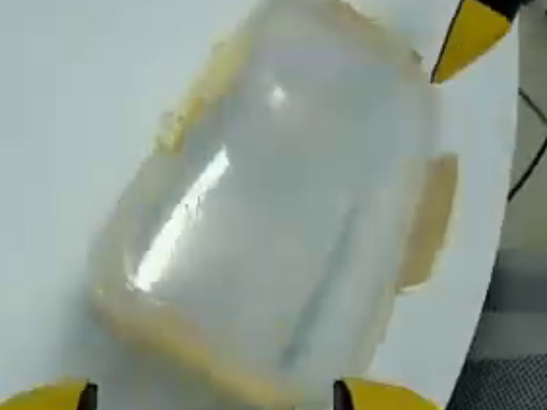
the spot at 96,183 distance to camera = 19.8 cm
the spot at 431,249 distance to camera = 15.5 cm
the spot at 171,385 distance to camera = 18.5 cm
